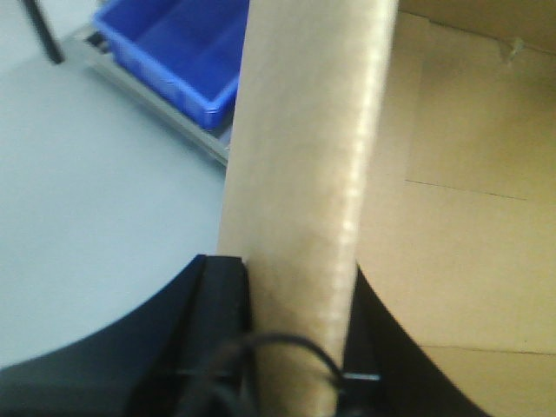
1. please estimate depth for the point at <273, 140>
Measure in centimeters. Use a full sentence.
The distance between the lens and the point at <273, 140> is 11.1 cm.
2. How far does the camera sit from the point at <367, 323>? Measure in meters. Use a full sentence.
The point at <367, 323> is at a depth of 0.081 m.
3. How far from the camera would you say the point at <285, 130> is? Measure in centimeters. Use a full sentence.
The distance from the camera to the point at <285, 130> is 10.1 cm.
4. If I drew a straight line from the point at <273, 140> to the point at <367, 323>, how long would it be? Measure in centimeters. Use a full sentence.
Measured in 3D, the distance from the point at <273, 140> to the point at <367, 323> is 5.1 cm.
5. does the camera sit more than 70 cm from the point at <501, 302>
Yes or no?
No.
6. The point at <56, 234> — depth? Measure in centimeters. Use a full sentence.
In camera coordinates, the point at <56, 234> has a depth of 107.3 cm.
